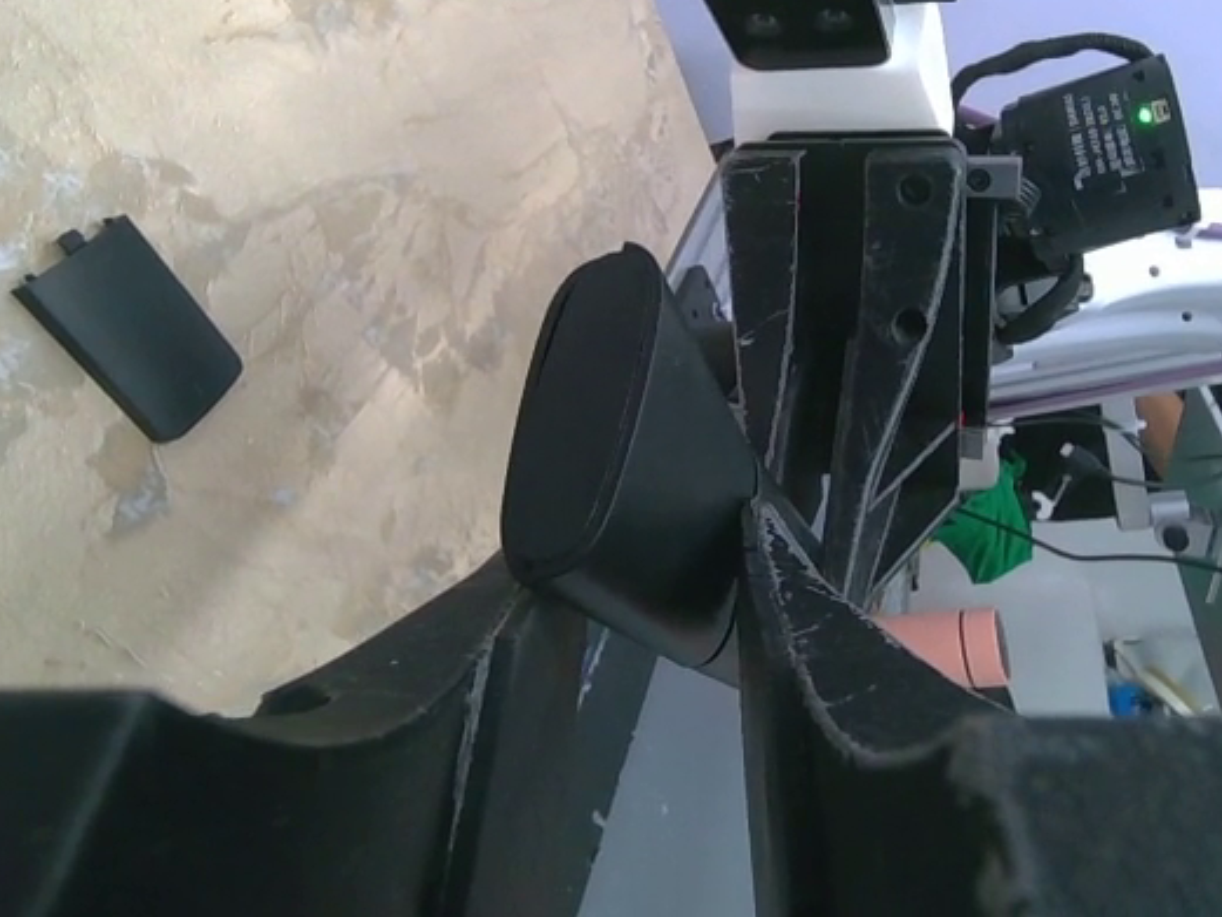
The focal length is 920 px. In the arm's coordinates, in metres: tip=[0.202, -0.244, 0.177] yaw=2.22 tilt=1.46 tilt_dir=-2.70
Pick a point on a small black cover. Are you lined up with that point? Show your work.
Small black cover: at (118, 310)
Where the gripper would land, going straight down: (27, 626)
Offset right in the image ≈ -0.008 m (measured in the arm's xy plane; from this camera angle, the point appears right of the landing spot)
Offset up in the image ≈ 0.082 m
Image right, in the arm's axes = (cos(yaw), sin(yaw)) = (cos(2.22), sin(2.22)) = (-0.605, 0.797)
Image up, in the arm's axes = (-sin(yaw), cos(yaw)) = (-0.797, -0.605)
Move = offset right × image right + offset up × image up = -0.008 × (-0.605, 0.797) + 0.082 × (-0.797, -0.605) = (-0.061, -0.056) m
Target = tip + move = (0.202, -0.244) + (-0.061, -0.056) = (0.141, -0.300) m
Length of the move = √((-0.061)² + (-0.056)²) = 0.083 m
Lined up (within 0.02 m)? 0.083 ≥ 0.02, so no
